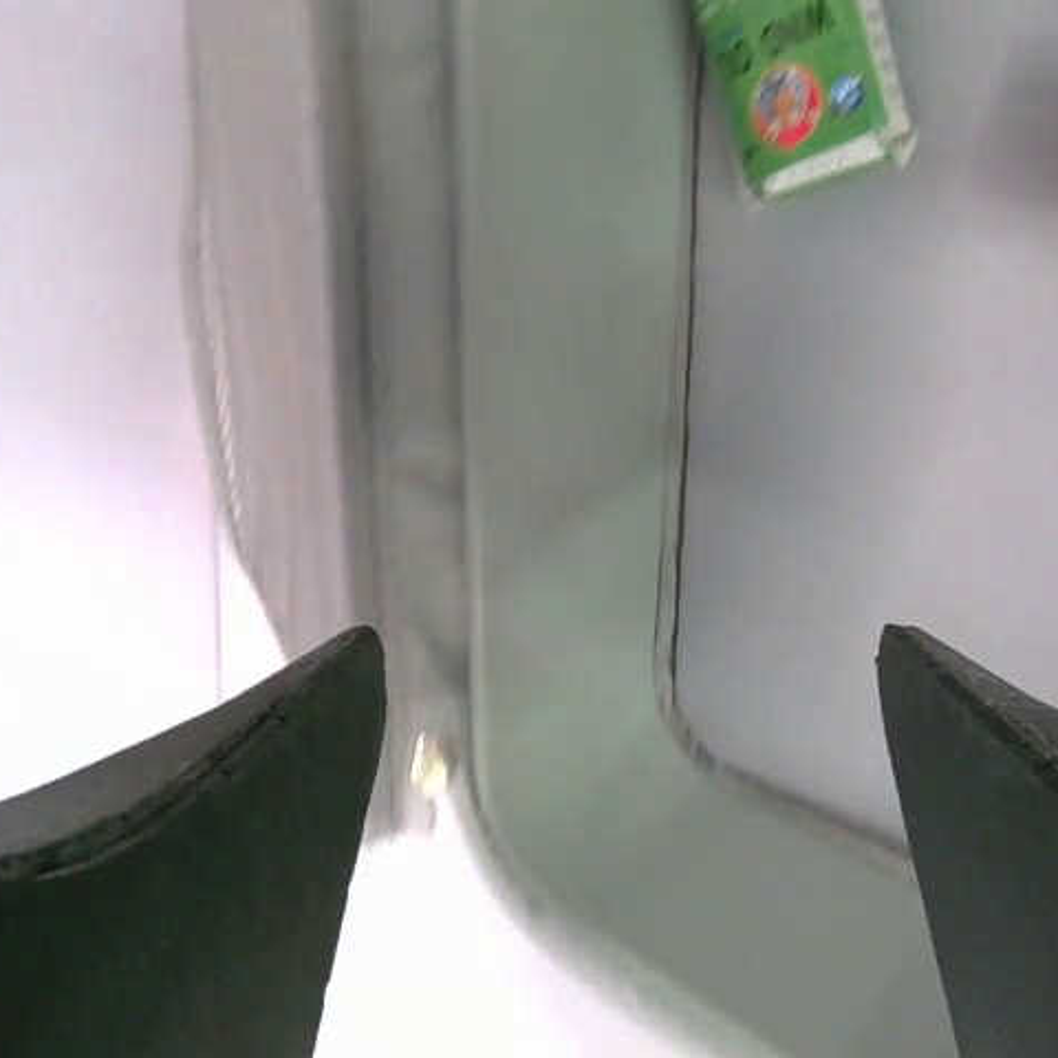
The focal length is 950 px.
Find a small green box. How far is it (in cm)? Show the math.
Location: (803, 65)
Edge pixels: (724, 102), (893, 59)
Size in pixels = sqrt((893 - 724)^2 + (102 - 59)^2) = 174 px
Real size: about 3.3 cm
Distance from the camera = focal length * real size / size in pixels = 950 * 3.3 / 174 = 18.0 cm
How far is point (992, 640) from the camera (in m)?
0.21
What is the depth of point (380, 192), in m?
0.17
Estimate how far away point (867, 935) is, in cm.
22.4
